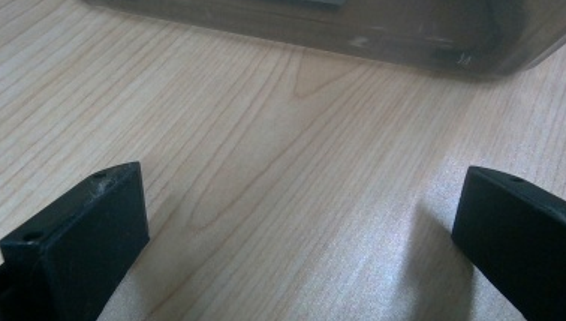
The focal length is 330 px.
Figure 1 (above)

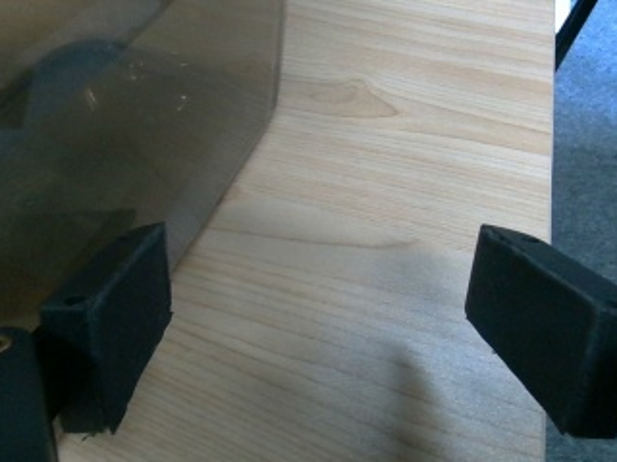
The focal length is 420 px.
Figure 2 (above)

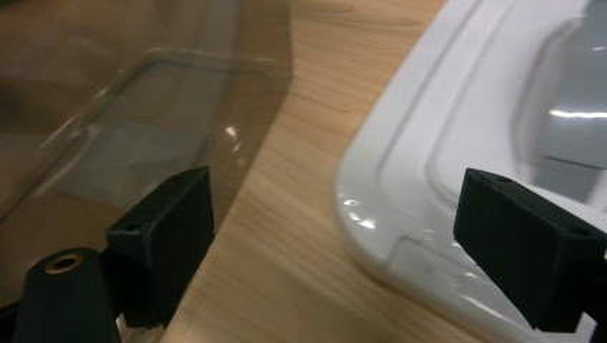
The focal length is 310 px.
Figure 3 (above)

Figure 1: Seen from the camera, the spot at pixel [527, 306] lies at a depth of 6.9 centimeters.
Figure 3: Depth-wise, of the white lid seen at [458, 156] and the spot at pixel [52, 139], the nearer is the white lid seen at [458, 156].
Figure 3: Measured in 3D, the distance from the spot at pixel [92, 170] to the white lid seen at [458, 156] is 18.9 centimeters.
